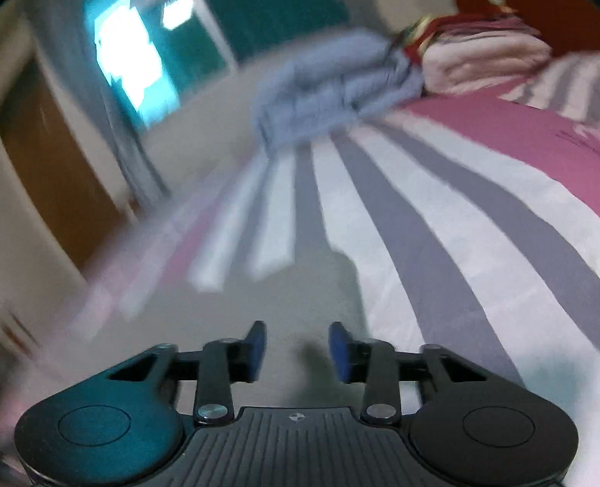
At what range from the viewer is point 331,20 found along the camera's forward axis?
1316 millimetres

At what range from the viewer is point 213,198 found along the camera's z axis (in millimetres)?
711

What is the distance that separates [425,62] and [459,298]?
0.734 meters

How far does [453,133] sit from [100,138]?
1.999 m

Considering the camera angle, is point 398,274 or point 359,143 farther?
point 359,143

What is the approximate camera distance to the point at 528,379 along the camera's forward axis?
0.107m

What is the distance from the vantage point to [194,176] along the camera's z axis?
1.703m

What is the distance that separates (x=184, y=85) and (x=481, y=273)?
1861 mm

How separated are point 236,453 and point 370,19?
1.779 m

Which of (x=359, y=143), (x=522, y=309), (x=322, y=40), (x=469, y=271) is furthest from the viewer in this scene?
(x=322, y=40)

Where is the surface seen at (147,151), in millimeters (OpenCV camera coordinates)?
(-989, -615, 1614)

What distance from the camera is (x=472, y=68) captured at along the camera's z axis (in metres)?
0.582

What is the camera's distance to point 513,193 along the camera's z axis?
228 mm

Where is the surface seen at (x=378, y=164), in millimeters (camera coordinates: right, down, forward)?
(119, -121, 415)

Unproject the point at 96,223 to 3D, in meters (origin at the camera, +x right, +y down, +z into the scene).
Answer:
(-1.551, -0.174, 1.780)

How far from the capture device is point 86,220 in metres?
1.762

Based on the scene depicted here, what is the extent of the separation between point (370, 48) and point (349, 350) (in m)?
0.802

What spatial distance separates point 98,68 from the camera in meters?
1.214

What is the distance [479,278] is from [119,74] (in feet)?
7.024

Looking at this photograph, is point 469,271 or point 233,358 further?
point 469,271

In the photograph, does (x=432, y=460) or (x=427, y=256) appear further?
(x=427, y=256)

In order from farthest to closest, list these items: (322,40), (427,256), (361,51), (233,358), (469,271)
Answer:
(322,40) → (361,51) → (427,256) → (469,271) → (233,358)

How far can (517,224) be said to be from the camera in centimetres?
19.6
